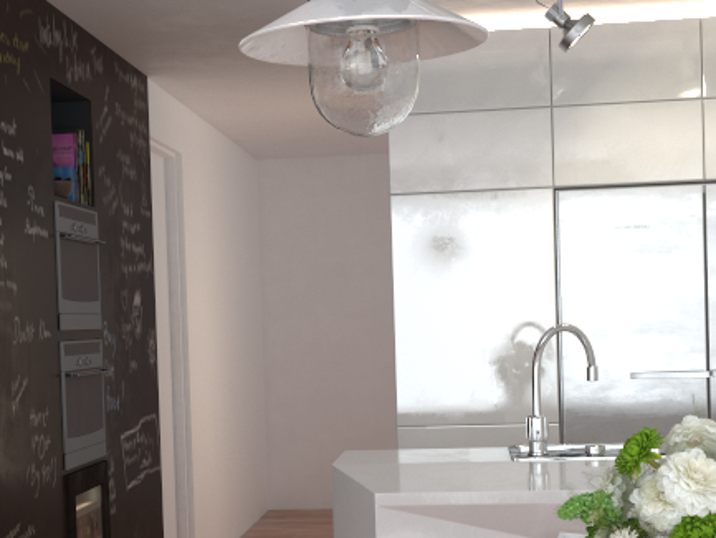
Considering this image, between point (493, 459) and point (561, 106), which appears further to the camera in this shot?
point (561, 106)

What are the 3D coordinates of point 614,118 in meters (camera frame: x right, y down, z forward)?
(0.98, -0.57, 5.78)

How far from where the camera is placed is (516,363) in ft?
18.9

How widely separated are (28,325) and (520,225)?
6.58 ft

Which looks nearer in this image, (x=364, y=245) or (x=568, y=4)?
(x=568, y=4)

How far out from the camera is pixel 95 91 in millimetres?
5873

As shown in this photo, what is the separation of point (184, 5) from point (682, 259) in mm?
2121

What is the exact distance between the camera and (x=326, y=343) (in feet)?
34.3

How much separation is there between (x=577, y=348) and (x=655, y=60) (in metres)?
1.14

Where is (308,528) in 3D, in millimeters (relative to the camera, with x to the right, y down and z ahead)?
(-320, 1680, 9408)

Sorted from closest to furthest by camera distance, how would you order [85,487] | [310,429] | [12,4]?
1. [12,4]
2. [85,487]
3. [310,429]

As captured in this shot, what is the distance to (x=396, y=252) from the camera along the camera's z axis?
583cm

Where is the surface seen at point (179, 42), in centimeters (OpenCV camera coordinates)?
(-74, -93, 610)

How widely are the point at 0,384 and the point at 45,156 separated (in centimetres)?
98

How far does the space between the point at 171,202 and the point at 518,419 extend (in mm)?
2660

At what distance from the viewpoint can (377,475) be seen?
4.16 m

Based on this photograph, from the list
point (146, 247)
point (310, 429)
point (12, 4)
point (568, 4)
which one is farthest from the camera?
point (310, 429)

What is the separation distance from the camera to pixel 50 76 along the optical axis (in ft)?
17.2

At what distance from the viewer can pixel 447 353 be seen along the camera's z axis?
5.80 m

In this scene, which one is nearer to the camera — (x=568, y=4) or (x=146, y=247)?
(x=568, y=4)

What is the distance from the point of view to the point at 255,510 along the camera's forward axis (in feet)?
32.2

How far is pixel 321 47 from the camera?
217 cm

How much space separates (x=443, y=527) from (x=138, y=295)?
9.55 ft
